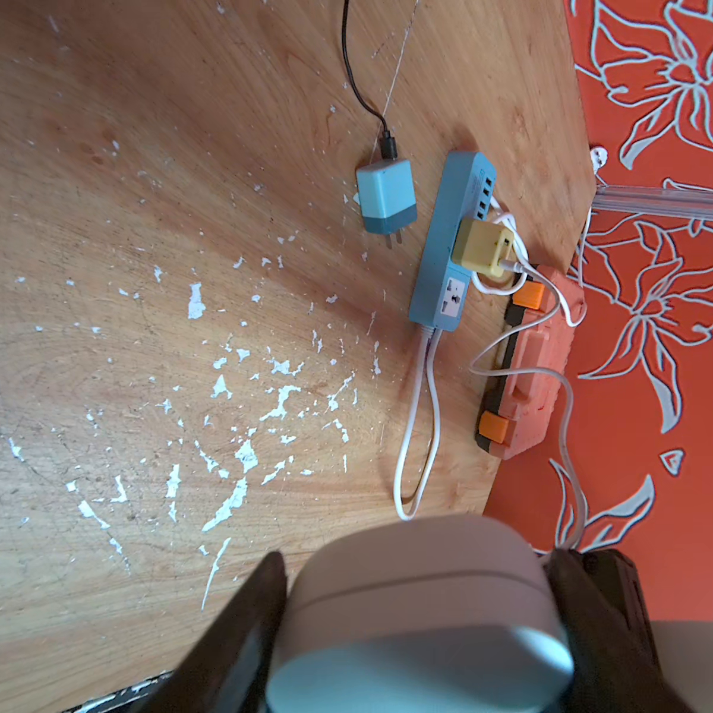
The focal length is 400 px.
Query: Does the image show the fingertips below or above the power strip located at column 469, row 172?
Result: The fingertips appear below the power strip located at column 469, row 172 in the image.
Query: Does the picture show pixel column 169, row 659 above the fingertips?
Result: No.
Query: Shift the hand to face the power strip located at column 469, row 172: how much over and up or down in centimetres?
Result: Move 5.1 cm to the right and 5.5 cm up to align with the power strip located at column 469, row 172.
